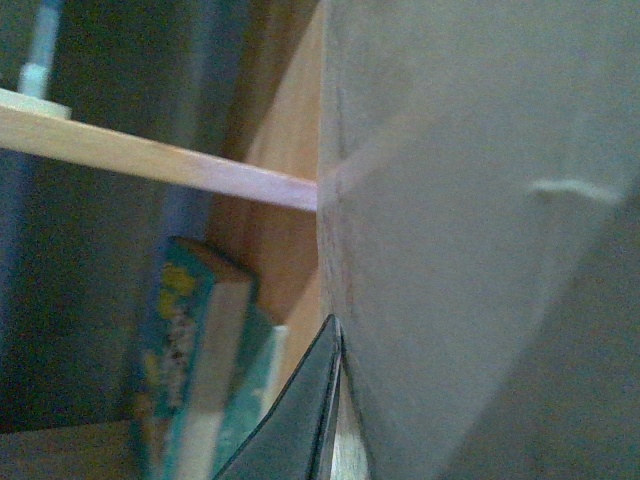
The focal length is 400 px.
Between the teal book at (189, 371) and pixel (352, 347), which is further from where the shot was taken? teal book at (189, 371)
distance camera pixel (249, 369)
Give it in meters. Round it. 0.34
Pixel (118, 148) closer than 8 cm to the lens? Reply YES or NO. NO
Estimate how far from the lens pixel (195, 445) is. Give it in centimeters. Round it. 35
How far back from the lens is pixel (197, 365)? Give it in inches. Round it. 13
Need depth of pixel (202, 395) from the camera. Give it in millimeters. 344
